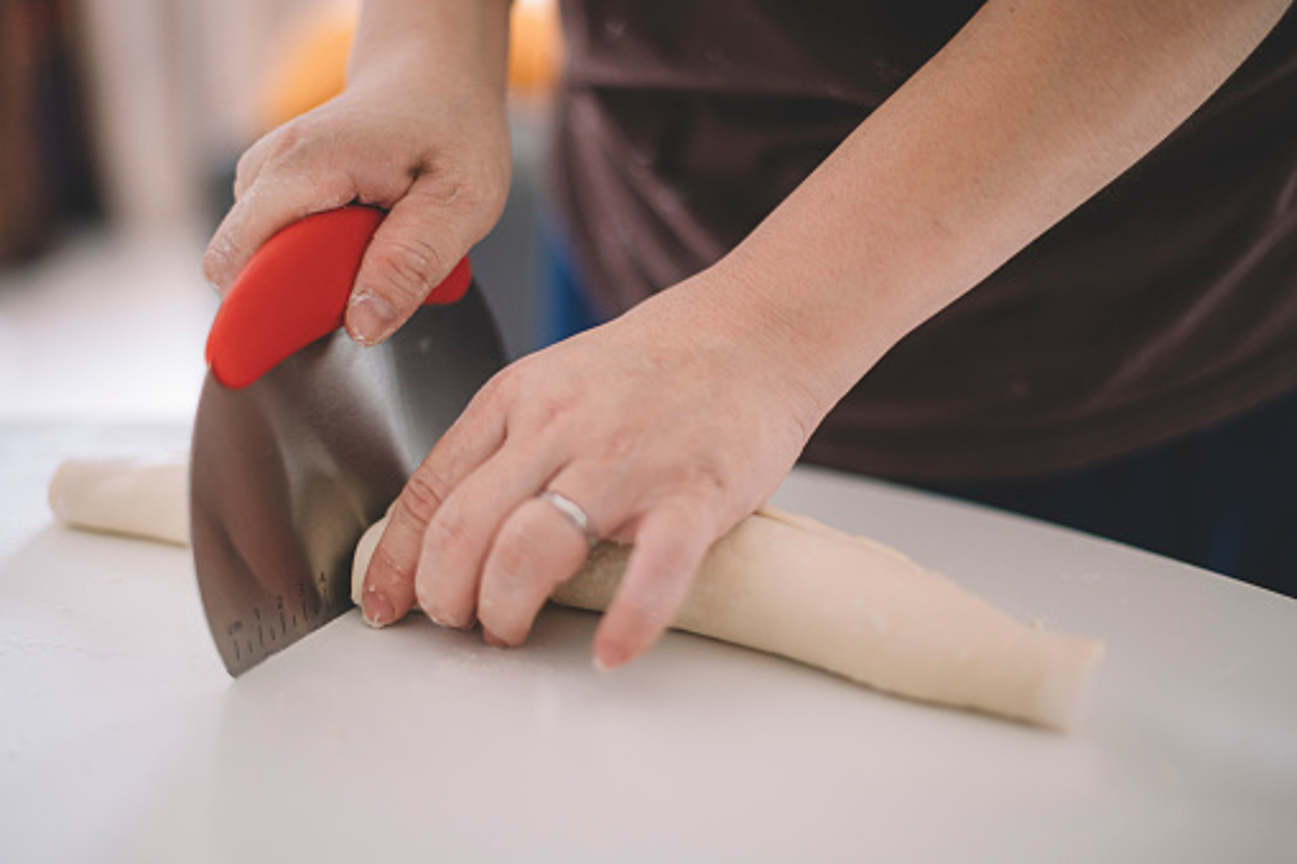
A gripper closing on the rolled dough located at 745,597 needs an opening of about 4.4 cm.
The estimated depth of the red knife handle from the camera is 56.4 cm.
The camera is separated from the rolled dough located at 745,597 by 57.0 cm.
